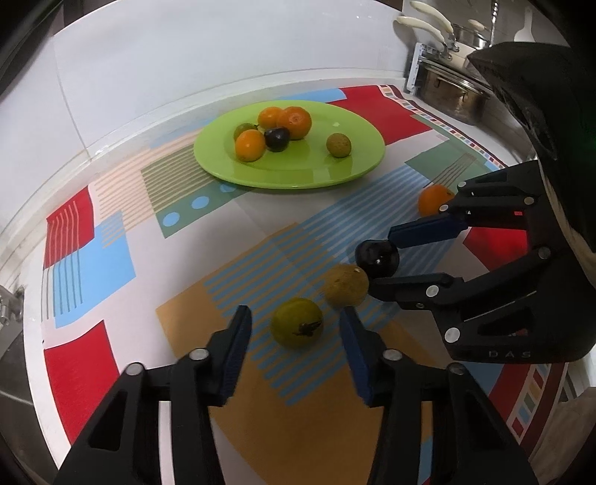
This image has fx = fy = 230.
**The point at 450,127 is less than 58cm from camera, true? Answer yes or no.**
Yes.

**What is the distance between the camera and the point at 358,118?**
26.1cm.

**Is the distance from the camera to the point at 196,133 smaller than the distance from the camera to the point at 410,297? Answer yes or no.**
No.

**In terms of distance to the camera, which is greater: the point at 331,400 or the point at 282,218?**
The point at 282,218.

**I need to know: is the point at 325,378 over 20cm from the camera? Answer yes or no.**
No.

